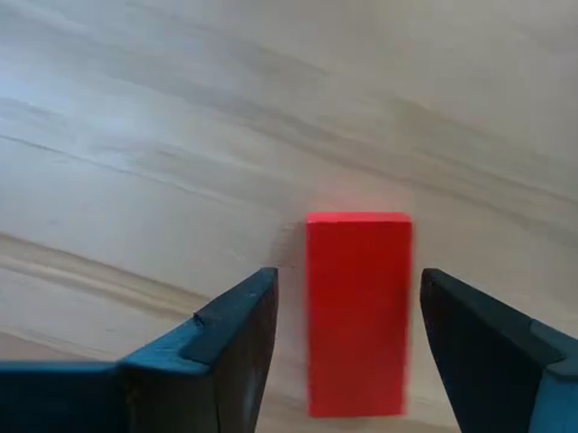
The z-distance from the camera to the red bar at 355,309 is 4.5 inches.
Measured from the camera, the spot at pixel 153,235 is 5.1 inches away.
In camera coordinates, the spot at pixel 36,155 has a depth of 5.0 inches.
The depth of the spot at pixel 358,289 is 4.5 inches.
